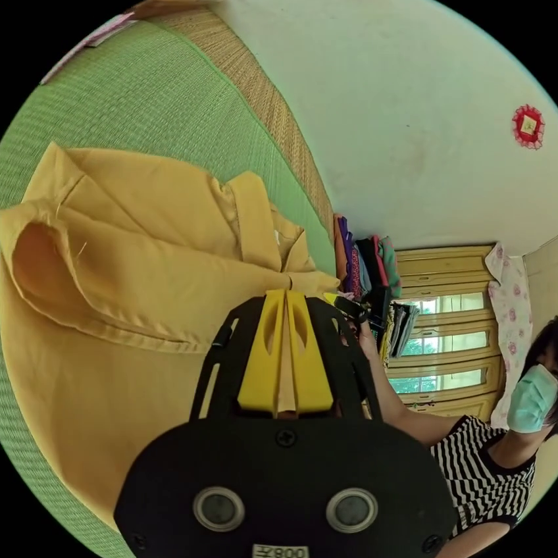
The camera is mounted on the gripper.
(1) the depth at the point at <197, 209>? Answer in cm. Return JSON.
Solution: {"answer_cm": 20.1}
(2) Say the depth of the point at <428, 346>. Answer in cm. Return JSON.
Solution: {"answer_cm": 166.2}
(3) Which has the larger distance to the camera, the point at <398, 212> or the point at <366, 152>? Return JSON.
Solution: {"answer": "point at <398, 212>"}
